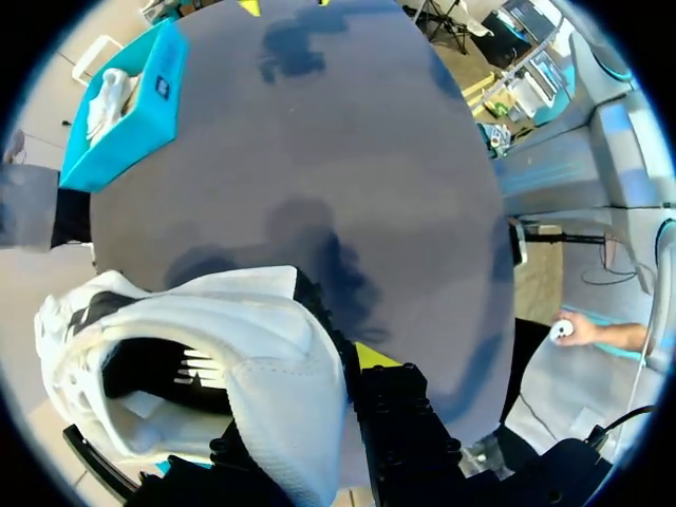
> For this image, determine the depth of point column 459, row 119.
36.3 centimeters
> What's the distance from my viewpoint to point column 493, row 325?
39.8 centimeters
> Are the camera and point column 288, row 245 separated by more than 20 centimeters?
yes
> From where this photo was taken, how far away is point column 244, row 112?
32.5 centimeters
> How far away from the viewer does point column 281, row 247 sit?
34.8 centimeters
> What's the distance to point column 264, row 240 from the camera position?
34.5 centimeters
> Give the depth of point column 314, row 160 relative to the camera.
34.4 centimeters
